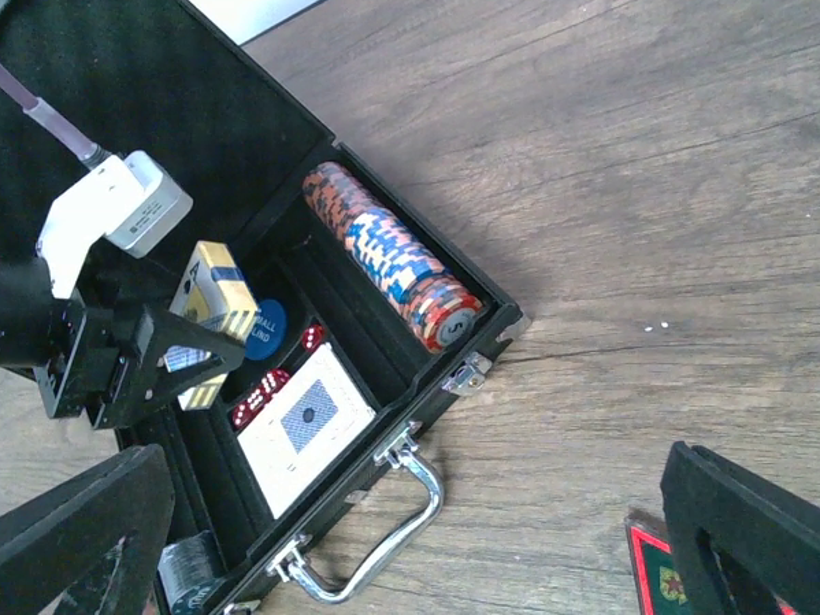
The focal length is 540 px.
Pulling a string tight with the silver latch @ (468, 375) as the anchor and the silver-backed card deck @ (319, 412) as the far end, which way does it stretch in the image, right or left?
left
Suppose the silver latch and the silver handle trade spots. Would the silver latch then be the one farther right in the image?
no
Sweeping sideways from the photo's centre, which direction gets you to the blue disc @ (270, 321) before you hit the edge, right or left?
left
